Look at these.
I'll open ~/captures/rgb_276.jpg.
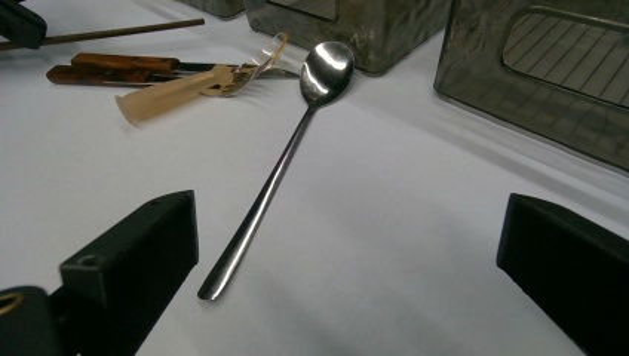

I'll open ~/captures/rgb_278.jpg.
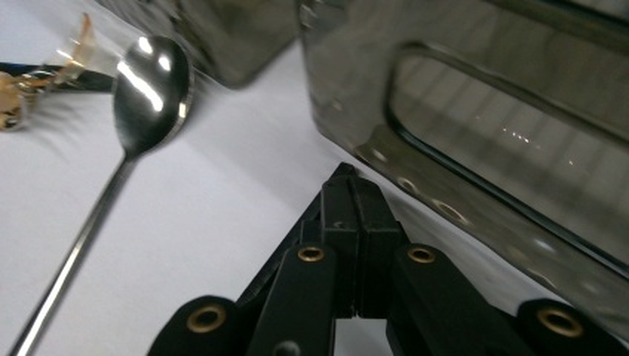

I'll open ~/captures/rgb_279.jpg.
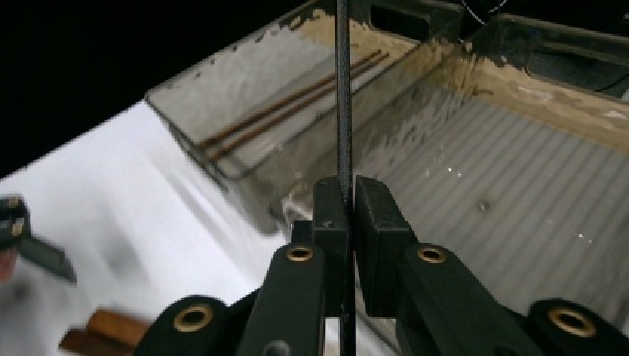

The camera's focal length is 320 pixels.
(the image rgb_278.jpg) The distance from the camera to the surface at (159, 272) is 113 millimetres.
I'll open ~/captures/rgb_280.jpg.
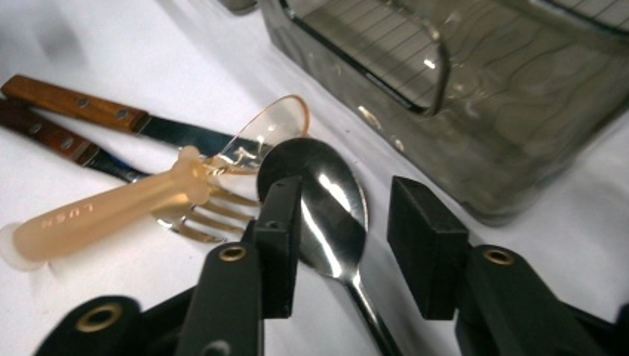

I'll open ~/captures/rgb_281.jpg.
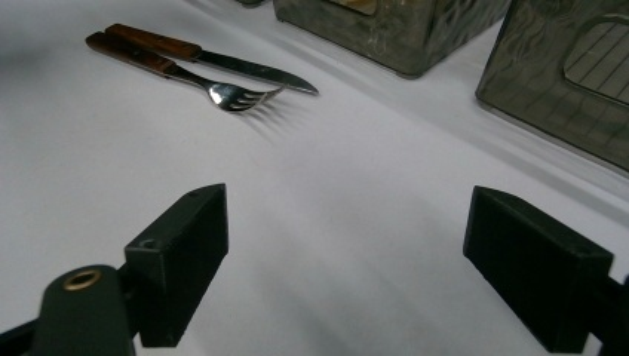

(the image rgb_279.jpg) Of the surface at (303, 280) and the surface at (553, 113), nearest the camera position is the surface at (303, 280).
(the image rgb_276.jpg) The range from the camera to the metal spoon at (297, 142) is 194 millimetres.
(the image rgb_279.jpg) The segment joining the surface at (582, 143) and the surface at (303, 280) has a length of 304 millimetres.
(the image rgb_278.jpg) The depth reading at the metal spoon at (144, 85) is 133 millimetres.
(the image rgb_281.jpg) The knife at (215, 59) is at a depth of 240 millimetres.
